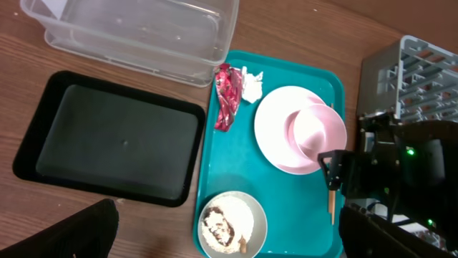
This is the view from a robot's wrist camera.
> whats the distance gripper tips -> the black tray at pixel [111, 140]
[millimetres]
Looks like 391 mm.
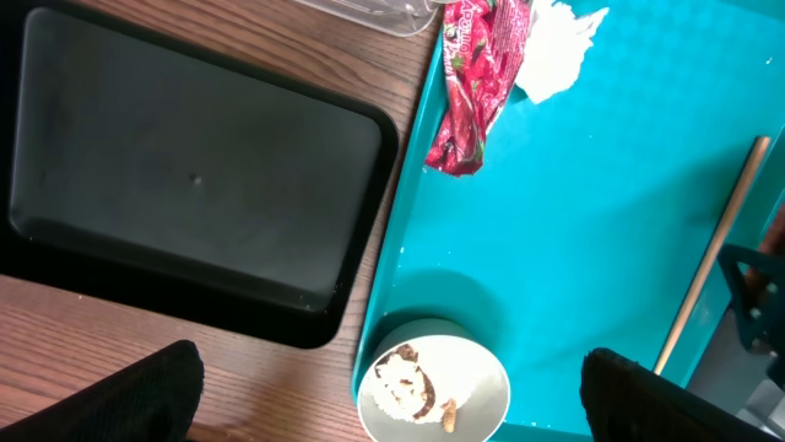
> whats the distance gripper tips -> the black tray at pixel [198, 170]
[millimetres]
Looks like 257 mm.
